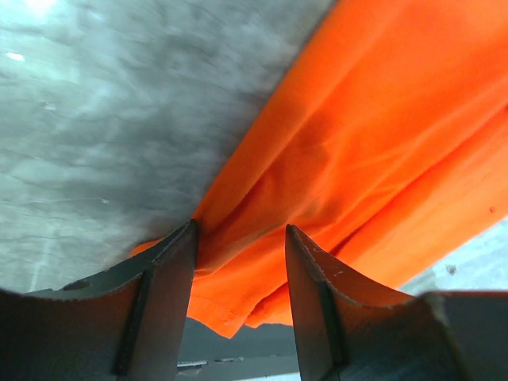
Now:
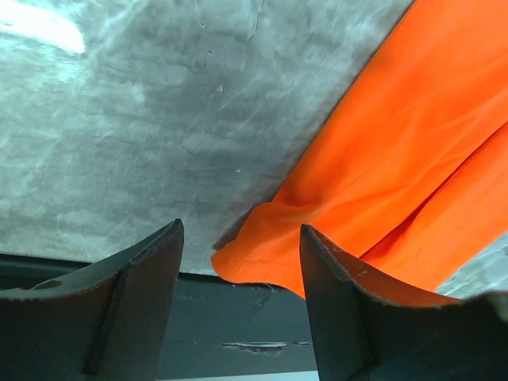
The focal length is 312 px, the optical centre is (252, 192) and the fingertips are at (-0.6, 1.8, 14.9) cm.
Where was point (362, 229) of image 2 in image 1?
[276, 264]
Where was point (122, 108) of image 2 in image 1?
out of view
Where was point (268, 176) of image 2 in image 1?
[148, 207]
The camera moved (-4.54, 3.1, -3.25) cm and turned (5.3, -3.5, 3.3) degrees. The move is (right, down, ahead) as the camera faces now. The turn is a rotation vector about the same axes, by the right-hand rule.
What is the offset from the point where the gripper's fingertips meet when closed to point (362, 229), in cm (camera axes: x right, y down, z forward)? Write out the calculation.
In image 1: (276, 264)
Lens distortion: small
Without the rotation = (276, 264) rotated by (-5.3, 3.5, -3.3) degrees = (301, 294)
Parallax in y = 294 - 229 = 65 px
Pixels from centre = 294 - 192 = 102 px
Depth = (focal length * move down - pixels from centre * move ahead) / parallax = (312 * 3.1 - 102 * (-3.25)) / 65 = (967.2 - (-331.5)) / 65 = 1298.7 / 65 = 20.0 cm
Right of the camera = (x - centre x) * depth / focal length = (362 - 252) * 20.0 / 312 = 7.1 cm
Down from the camera = (y - centre y) * depth / focal length = (229 - 192) * 20.0 / 312 = 2.4 cm
Offset = (right, down, depth) - fingertips = (7.1, 2.4, 20.0) - (-0.6, 1.8, 14.9) = (7.7, 0.6, 5.1) cm
Would the fingertips close on that exact spot? no
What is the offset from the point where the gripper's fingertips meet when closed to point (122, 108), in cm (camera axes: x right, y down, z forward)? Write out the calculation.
In image 1: out of view, so can't triangulate
Depth by eye: about 13.1 cm
Right of the camera = (x - centre x) * depth / focal length = (122 - 252) * 13.1 / 312 = -5.5 cm
Down from the camera = (y - centre y) * depth / focal length = (108 - 192) * 13.1 / 312 = -3.5 cm
Offset = (right, down, depth) - fingertips = (-5.5, -3.5, 13.1) - (-0.6, 1.8, 14.9) = (-4.9, -5.3, -1.8) cm
Would the fingertips close on that exact spot? no
